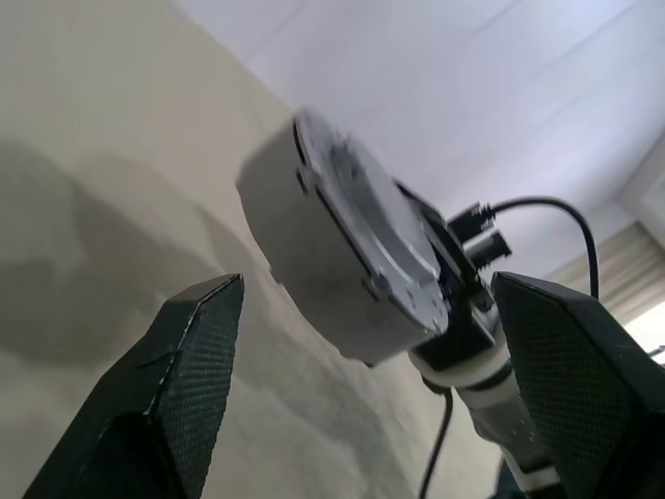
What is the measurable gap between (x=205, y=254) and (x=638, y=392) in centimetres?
20.7

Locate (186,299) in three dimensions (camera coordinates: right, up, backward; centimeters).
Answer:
(-2.9, -0.9, -8.0)

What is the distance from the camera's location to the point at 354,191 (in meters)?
0.107

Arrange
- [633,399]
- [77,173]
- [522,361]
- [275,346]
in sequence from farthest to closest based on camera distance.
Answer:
1. [275,346]
2. [77,173]
3. [522,361]
4. [633,399]

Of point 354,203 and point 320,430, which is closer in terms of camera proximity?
point 354,203

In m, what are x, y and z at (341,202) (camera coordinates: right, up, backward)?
(0.002, 0.012, -0.098)

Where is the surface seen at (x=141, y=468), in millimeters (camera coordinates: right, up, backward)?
(-28, -32, -60)

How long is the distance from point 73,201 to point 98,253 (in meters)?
0.026

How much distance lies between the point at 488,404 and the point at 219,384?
0.209m

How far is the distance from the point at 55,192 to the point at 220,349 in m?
0.126

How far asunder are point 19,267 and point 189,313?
98 mm

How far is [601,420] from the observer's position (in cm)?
6.4

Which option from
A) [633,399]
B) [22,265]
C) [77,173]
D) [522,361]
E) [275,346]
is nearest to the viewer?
[633,399]

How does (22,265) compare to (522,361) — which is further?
(22,265)

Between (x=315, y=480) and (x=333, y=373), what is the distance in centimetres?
8.1

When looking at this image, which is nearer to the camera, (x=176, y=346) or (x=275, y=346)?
(x=176, y=346)

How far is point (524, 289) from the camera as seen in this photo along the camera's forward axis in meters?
0.089

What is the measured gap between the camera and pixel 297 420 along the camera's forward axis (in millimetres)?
216

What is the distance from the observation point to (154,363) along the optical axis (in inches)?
2.51

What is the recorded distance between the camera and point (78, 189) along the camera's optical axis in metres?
0.176

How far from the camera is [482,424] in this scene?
25.5 centimetres

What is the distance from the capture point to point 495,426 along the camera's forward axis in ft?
0.830

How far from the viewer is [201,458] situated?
0.242ft
